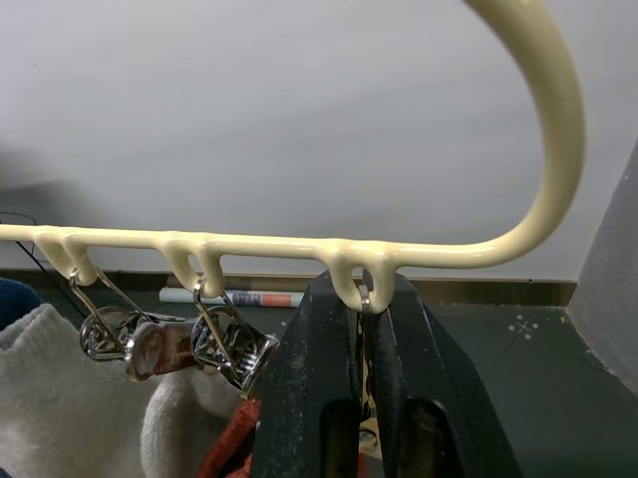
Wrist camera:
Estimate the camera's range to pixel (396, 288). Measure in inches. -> Roughly 3.2 in
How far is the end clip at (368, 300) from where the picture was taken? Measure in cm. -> Roughly 7.8 cm
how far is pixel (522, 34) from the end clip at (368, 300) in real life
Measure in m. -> Roughly 0.052 m
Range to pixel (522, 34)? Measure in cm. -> Roughly 5.6 cm
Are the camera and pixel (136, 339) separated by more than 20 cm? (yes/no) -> No
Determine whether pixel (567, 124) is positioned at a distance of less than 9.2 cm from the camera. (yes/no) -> Yes
